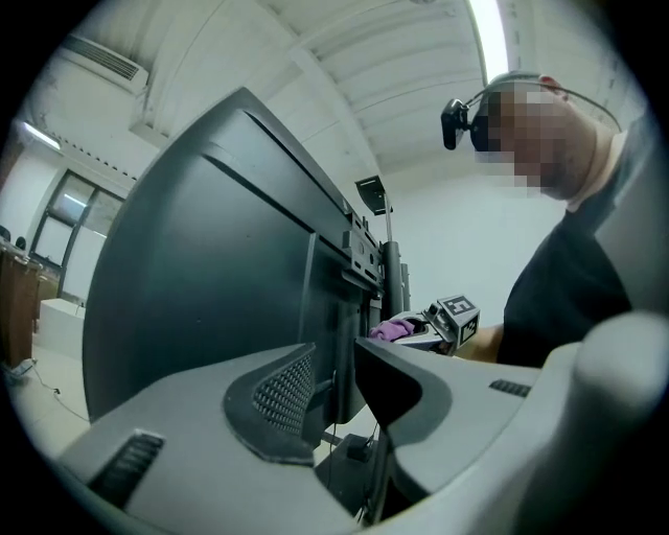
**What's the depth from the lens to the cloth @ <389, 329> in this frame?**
roughly 25.6 cm

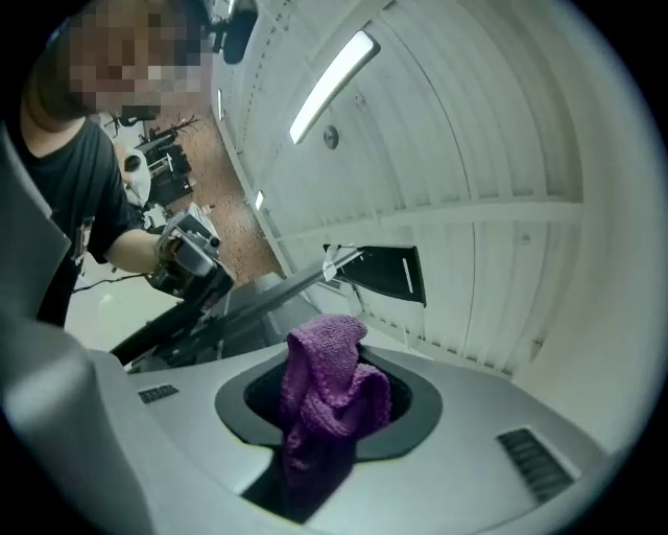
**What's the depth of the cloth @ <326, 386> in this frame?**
roughly 7.2 cm

